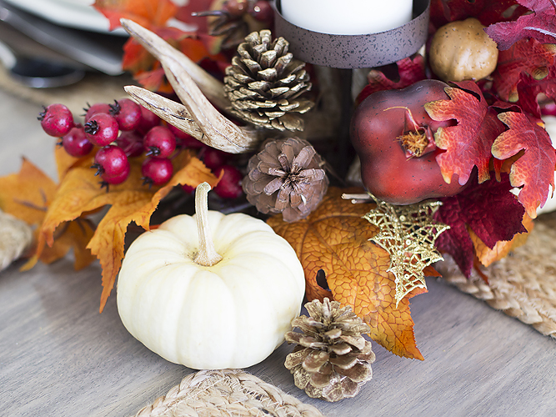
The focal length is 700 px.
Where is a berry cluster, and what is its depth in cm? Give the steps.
Pixel: (132, 142)
Edges: (38, 117), (242, 177)
Span in pixels = √((242 − 38)² + (177 − 117)²) = 213 px
Real span ≈ 11.4 cm
Distance = focal length × real span ÷ span in pixels = 700 × 11.4 ÷ 213 = 37.5 cm
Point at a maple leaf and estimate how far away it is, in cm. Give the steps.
Pixel: (119, 210)
Edges: (37, 245), (202, 165)
Span in pixels = √((202 − 37)² + (245 − 165)²) = 183 px
Real span ≈ 10.0 cm
Distance = focal length × real span ÷ span in pixels = 700 × 10.0 ÷ 183 = 38.3 cm
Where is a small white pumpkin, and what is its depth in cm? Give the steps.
Pixel: (211, 289)
Edges: (117, 289), (304, 289)
Span in pixels = 304 − 117 = 187 px
Real span ≈ 9.0 cm
Distance = focal length × real span ÷ span in pixels = 700 × 9.0 ÷ 187 = 33.7 cm
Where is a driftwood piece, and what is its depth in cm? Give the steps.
Pixel: (191, 98)
Edges: (121, 20), (242, 152)
Span in pixels = √((242 − 121)² + (152 − 20)²) = 179 px
Real span ≈ 9.2 cm
Distance = focal length × real span ÷ span in pixels = 700 × 9.2 ÷ 179 = 36.0 cm
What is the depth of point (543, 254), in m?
0.417
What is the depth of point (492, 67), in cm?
37.1
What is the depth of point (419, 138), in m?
0.335
